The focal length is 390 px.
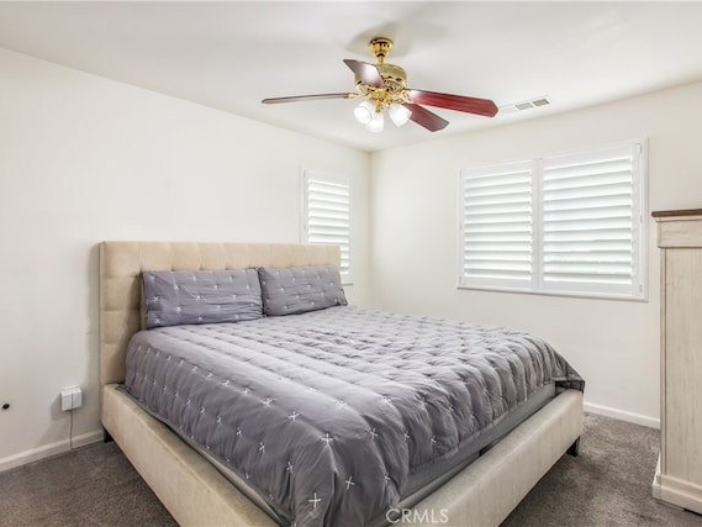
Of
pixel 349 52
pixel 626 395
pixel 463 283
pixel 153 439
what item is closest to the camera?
pixel 153 439

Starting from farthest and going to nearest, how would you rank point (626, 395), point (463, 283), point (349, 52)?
point (463, 283) → point (626, 395) → point (349, 52)

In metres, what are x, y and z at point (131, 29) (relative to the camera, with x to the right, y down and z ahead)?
(-1.20, -1.28, 2.15)

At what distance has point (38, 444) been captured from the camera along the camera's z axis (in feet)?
8.10

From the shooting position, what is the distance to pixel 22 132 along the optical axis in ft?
7.98

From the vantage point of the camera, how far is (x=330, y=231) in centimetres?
437

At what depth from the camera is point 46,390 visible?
8.24ft

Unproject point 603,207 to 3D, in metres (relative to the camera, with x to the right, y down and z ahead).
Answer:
(2.02, -0.44, 3.11)

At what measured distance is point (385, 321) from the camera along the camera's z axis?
9.64 ft

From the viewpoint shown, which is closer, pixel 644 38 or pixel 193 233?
pixel 644 38

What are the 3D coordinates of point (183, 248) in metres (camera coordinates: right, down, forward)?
(-1.30, -0.11, 3.05)

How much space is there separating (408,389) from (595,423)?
2319 mm

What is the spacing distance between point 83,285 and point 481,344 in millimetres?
2605

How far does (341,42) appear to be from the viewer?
7.39ft

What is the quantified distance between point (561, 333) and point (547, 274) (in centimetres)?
52

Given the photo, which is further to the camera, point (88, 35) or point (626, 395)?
point (626, 395)

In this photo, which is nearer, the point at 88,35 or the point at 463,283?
the point at 88,35

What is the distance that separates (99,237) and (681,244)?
350 centimetres

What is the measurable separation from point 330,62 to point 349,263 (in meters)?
2.45

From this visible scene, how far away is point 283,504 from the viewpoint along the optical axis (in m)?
1.22

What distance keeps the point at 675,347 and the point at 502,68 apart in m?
1.92

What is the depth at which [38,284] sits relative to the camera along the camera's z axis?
8.16 ft

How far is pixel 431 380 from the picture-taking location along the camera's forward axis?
5.32 feet
